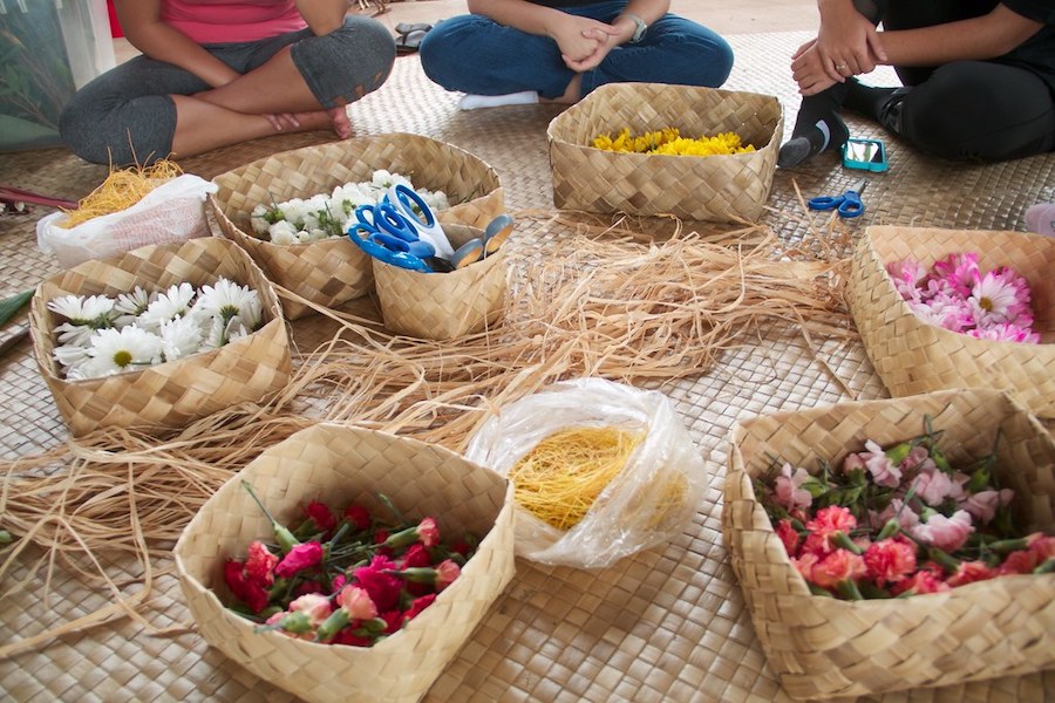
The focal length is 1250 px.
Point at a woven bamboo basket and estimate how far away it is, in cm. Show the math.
Location: (333, 170)
Endpoints: (225, 236), (490, 168)
Span in pixels = √((490 - 225)² + (236 - 168)²) = 274 px
Physical span ≈ 41.8 cm
Distance = focal length · physical span / span in pixels = 1250 · 41.8 / 274 = 190.7 cm
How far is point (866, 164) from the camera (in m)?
2.053
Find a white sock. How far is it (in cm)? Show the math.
Location: (498, 100)
Endpoints: (458, 103), (537, 96)
Span in pixels = √((537 - 458)² + (103 - 96)²) = 79 px
Physical span ≈ 15.4 cm
Distance = focal length · physical span / span in pixels = 1250 · 15.4 / 79 = 243.7 cm
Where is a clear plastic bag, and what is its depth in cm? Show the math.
Location: (627, 496)
Endpoints: (482, 425), (695, 507)
Span in pixels = √((695 - 482)² + (507 - 425)²) = 228 px
Physical span ≈ 25.4 cm
Distance = focal length · physical span / span in pixels = 1250 · 25.4 / 228 = 139.3 cm
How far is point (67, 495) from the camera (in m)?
1.470
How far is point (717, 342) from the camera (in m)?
1.659
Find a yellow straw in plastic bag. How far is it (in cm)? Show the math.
Location: (571, 471)
Endpoints: (521, 505), (641, 431)
Span in pixels = √((641 - 521)² + (505 - 431)²) = 141 px
Physical span ≈ 15.9 cm
Distance = focal length · physical span / span in pixels = 1250 · 15.9 / 141 = 141.0 cm
